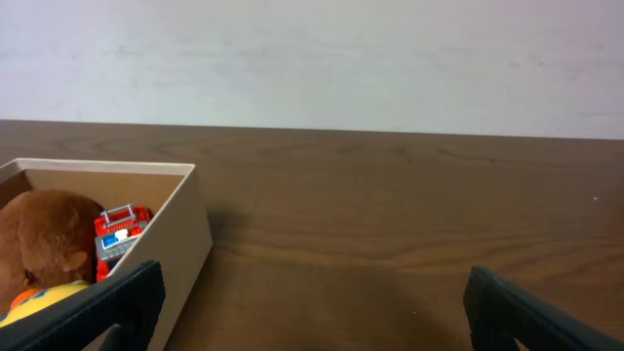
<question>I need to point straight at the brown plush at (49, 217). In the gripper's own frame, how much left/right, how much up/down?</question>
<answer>The gripper should go 21.6 centimetres to the left and 7.0 centimetres down.</answer>
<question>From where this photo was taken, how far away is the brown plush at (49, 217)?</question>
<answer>Around 26.0 centimetres.</answer>
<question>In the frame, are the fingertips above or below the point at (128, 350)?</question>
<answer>The fingertips appear above the point at (128, 350) in the frame.</answer>
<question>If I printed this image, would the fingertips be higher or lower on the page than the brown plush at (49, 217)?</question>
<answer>In the image, the fingertips appear lower than the brown plush at (49, 217).</answer>
